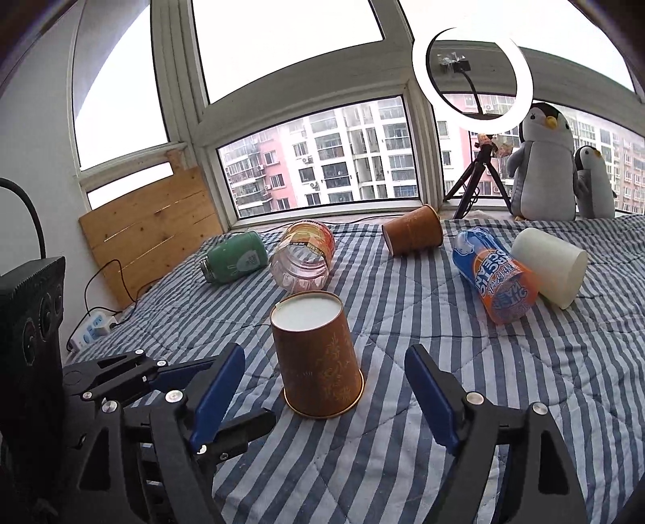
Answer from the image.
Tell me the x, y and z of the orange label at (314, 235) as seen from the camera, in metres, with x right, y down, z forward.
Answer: (-0.012, -0.063, 0.354)
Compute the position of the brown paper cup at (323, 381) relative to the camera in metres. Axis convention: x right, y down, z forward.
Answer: (0.000, 0.073, 0.169)
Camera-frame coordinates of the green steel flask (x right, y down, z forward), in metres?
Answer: (-0.151, -0.044, 0.438)
